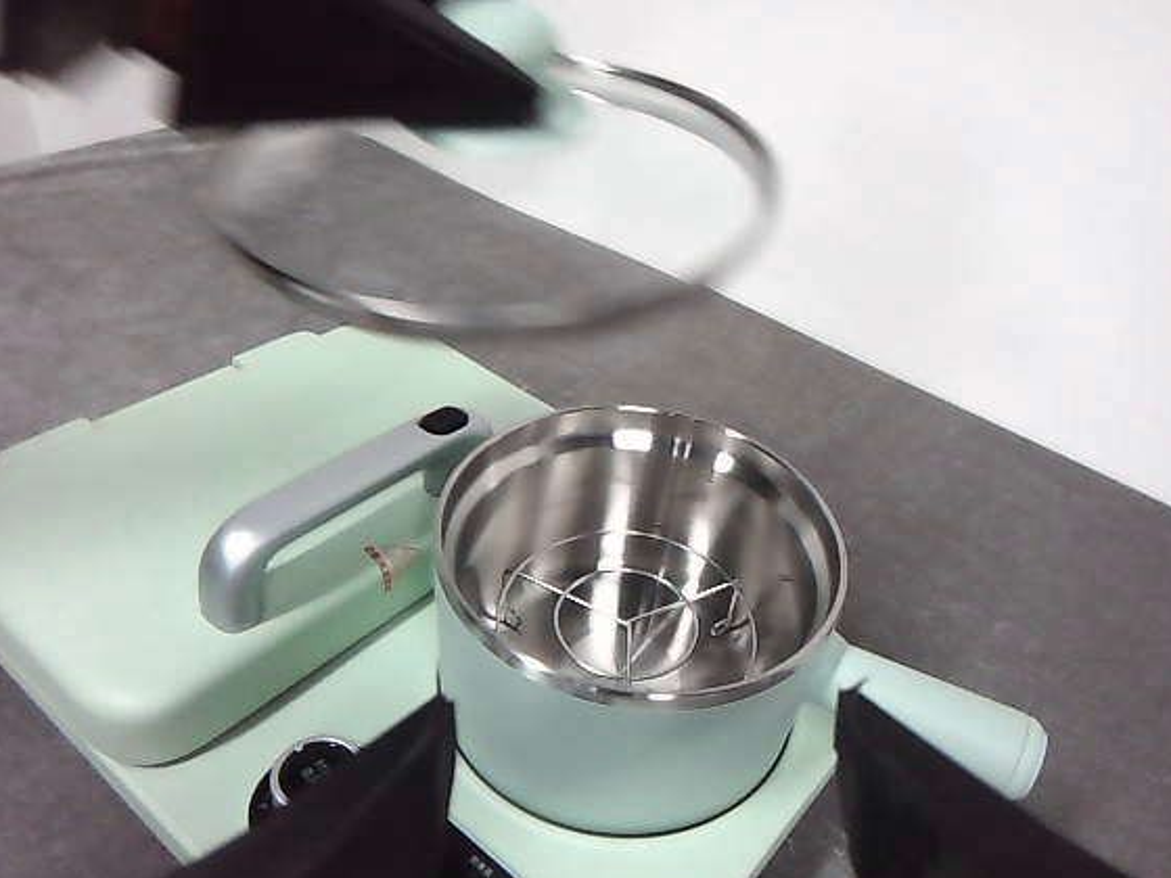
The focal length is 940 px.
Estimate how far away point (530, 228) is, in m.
0.837
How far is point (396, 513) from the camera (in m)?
0.408
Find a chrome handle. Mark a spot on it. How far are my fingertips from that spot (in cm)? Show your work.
Where the fingertips would meet: pixel (651, 724), depth ≈ 12.3 cm
Chrome handle: pixel (331, 490), depth ≈ 37.0 cm
Forward = object depth − fingertip depth = 37.0 − 12.3 = 24.7 cm
Right of the fingertips ≈ -12.3 cm
Down from the fingertips ≈ -3.3 cm
Total distance = √(forward² + right² + down²) = √(24.7² + (-12.3)² + (-3.3)²) = 27.8 cm
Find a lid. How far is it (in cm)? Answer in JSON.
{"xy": [498, 199], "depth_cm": 88.5}
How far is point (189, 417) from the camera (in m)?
0.454
